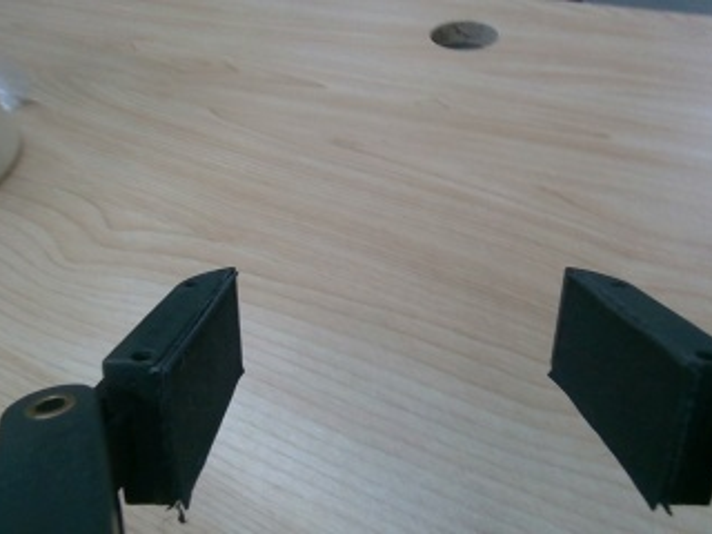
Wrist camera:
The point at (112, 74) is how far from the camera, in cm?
Somewhere near 35.5 centimeters.

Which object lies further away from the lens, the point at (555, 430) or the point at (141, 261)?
I'd go with the point at (141, 261).

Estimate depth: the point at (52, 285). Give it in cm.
That's 22.0 centimeters.

